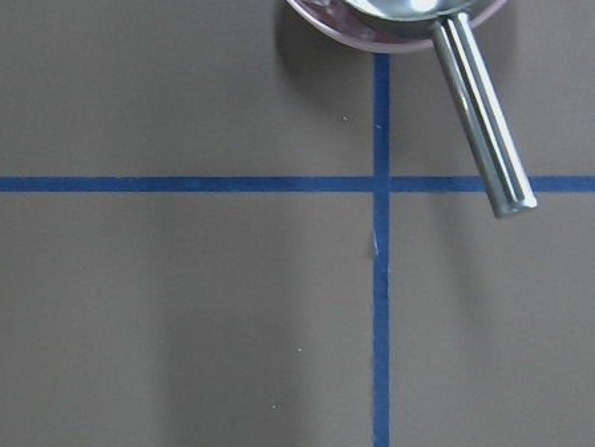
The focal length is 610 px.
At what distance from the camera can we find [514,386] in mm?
375

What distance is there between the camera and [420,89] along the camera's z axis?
38.2 centimetres

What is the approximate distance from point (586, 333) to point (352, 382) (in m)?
0.145

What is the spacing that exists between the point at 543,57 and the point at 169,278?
10.71 inches

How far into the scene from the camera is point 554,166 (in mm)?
374

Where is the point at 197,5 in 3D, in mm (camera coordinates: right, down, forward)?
(-65, -141, 396)

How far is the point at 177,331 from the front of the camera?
15.59 inches

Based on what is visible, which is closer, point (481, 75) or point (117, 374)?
point (481, 75)

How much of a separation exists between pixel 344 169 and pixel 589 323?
17.5 cm

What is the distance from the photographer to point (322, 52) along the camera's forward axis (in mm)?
388

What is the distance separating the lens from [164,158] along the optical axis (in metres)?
0.397

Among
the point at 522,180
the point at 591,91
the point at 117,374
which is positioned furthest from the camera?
the point at 117,374

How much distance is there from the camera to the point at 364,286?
0.384 meters

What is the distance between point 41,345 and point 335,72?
0.852ft

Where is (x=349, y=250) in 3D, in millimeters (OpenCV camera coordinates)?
(33, 17, 385)

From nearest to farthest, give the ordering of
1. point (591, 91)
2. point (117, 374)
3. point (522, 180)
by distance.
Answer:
1. point (522, 180)
2. point (591, 91)
3. point (117, 374)

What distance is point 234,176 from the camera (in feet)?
1.289

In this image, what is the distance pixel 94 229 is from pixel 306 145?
14.8 cm

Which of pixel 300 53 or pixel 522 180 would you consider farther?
pixel 300 53

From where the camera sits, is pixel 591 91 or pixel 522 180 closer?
pixel 522 180

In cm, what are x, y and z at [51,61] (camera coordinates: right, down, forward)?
(-16.3, -10.7, 40.5)

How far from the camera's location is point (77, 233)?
403 millimetres

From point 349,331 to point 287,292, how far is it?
46 millimetres
